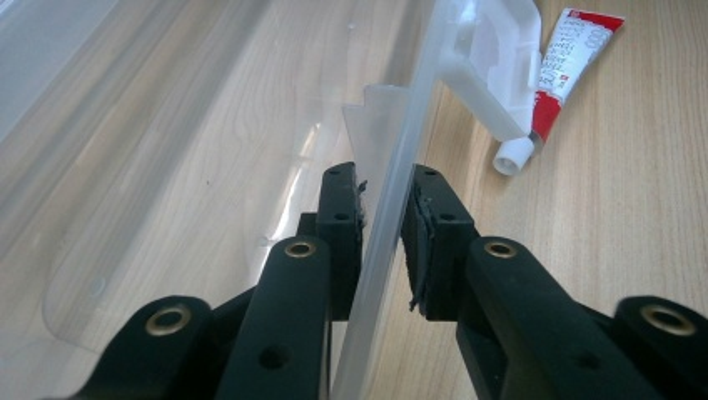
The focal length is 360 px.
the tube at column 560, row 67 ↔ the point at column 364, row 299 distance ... 18 cm
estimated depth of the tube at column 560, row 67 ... 20 cm
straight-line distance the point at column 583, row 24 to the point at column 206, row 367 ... 26 cm
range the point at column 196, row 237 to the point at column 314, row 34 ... 16 cm
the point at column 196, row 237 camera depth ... 19 cm
